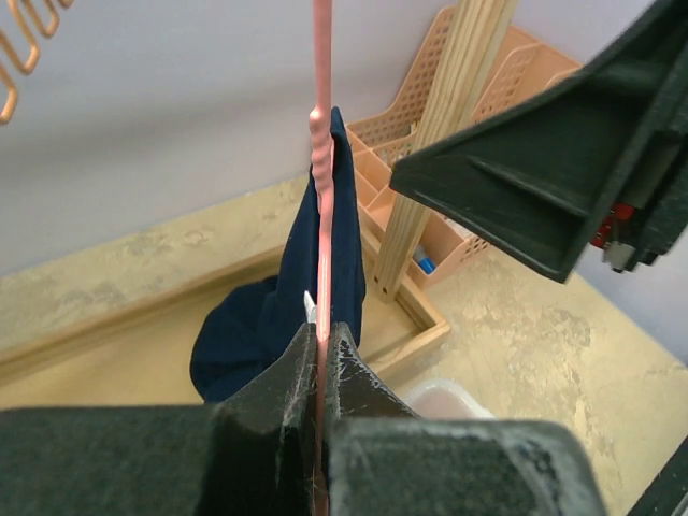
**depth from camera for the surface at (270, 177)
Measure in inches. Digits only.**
29.9

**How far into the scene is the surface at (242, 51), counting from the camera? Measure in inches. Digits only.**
22.4

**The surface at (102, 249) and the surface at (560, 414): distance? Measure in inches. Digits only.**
27.6

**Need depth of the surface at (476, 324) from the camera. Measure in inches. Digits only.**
25.2

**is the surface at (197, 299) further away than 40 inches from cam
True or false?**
False.

